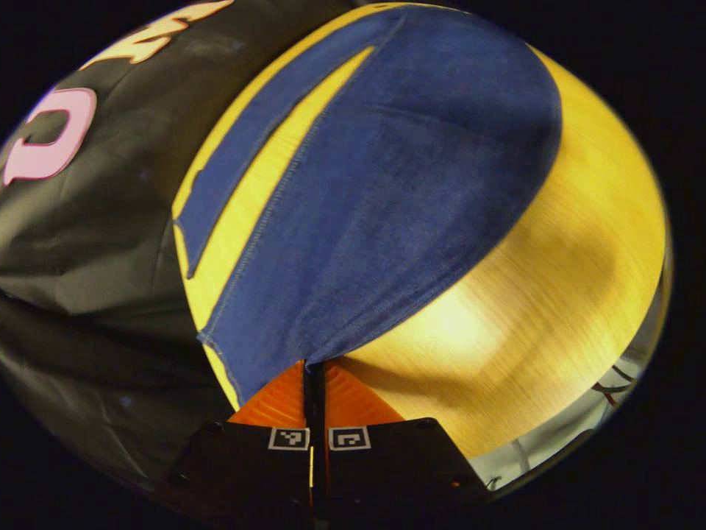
point 157,274 z distance from camera - 21.1 inches
point 251,129 z distance from camera - 11.2 inches
point 226,172 z distance from camera - 11.6 inches
point 432,361 z distance from camera - 4.5 inches
point 442,330 z distance from camera - 4.6 inches
